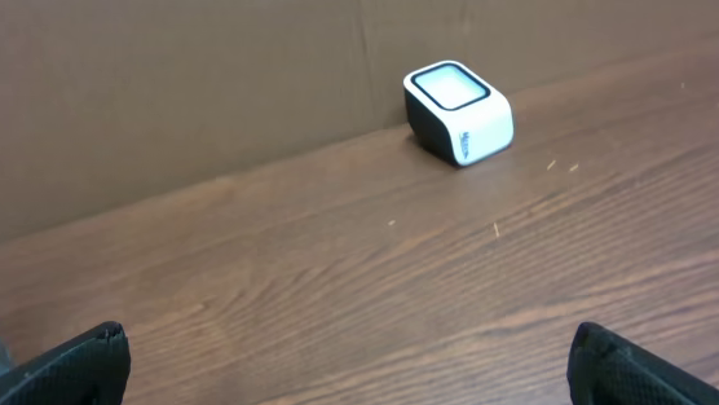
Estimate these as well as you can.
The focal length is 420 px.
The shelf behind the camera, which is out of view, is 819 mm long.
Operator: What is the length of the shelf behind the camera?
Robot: The shelf is 819 mm long.
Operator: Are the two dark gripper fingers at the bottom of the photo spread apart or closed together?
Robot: The gripper fingers are spread wide apart.
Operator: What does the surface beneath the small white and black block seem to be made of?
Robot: Wood, or a wood-look material
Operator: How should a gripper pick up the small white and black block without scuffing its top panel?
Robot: Gently, by its opposite sides
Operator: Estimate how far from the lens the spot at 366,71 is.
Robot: 594 millimeters
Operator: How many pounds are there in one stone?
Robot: 14 pounds
